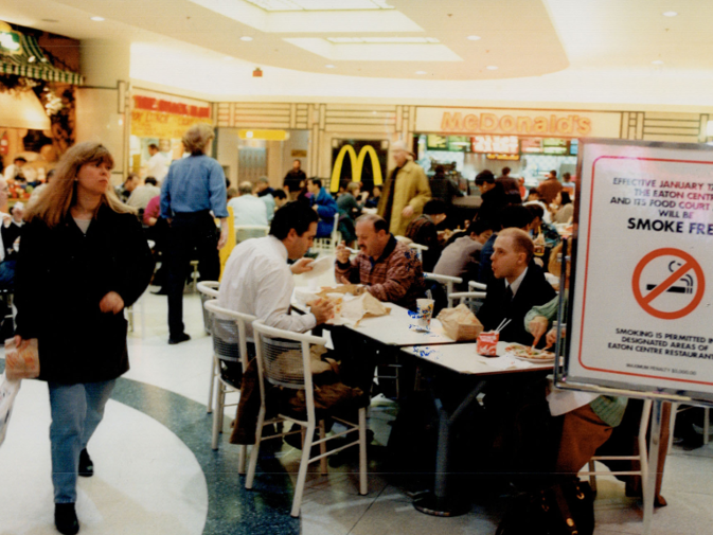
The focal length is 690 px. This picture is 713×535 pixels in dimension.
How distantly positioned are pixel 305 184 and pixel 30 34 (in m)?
5.37

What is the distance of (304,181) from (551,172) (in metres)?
3.99

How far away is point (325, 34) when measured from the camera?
862 cm

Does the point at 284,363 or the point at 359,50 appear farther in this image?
the point at 359,50

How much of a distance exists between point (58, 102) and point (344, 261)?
3.98 meters

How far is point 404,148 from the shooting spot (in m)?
6.80

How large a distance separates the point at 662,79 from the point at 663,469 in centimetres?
1099

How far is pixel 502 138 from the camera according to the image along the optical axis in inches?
546

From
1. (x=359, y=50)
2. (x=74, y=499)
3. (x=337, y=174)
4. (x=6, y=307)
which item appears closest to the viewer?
(x=74, y=499)

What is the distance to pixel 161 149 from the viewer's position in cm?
1318

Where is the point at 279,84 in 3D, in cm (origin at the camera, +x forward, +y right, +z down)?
(1517, -169, -401)

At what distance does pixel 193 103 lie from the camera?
1468 centimetres

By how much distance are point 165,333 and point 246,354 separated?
304 centimetres

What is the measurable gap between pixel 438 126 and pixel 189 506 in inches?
486

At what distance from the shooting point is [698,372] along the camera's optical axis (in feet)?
5.92

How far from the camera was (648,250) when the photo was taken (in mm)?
1825

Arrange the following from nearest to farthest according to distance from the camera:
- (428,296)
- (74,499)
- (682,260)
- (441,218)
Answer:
(682,260) < (74,499) < (428,296) < (441,218)

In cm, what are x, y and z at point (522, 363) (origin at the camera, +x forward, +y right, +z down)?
(280, 67, 39)

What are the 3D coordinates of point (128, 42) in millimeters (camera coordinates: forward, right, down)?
(9506, -3118, -3075)

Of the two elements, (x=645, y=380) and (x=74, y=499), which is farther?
(x=74, y=499)

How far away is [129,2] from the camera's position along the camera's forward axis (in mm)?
6787

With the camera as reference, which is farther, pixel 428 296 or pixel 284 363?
pixel 428 296

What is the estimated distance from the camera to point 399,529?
2.82 metres
